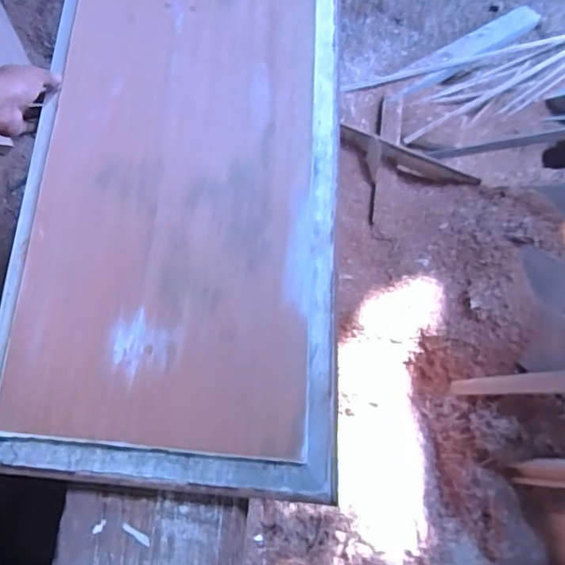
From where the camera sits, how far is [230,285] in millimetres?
686

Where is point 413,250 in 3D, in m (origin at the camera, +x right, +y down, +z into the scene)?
(0.258, -0.072, 1.205)

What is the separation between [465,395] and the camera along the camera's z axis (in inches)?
44.45

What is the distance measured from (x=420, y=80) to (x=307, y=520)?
3.520ft

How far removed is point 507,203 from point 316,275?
24.52 inches

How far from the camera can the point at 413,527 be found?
1061 mm

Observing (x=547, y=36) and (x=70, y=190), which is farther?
(x=547, y=36)

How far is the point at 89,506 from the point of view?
620mm

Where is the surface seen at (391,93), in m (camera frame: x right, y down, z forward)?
(0.262, -0.473, 1.406)

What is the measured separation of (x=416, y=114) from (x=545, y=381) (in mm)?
709

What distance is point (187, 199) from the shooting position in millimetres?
701

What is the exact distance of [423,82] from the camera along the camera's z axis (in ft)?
4.850

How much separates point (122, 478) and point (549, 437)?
735 millimetres

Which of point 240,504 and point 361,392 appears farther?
point 361,392

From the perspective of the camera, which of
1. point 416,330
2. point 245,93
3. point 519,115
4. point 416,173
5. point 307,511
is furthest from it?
point 519,115

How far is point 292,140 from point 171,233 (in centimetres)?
20.7

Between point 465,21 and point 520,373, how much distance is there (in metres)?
1.092

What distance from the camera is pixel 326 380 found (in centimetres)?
69.9

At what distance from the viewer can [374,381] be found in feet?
3.776

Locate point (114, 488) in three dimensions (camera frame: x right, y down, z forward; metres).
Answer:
(-0.187, 0.224, 0.624)

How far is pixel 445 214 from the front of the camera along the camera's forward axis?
1.222m

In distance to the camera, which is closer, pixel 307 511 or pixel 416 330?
pixel 307 511

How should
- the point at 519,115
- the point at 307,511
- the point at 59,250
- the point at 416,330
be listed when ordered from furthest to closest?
the point at 519,115 → the point at 416,330 → the point at 307,511 → the point at 59,250
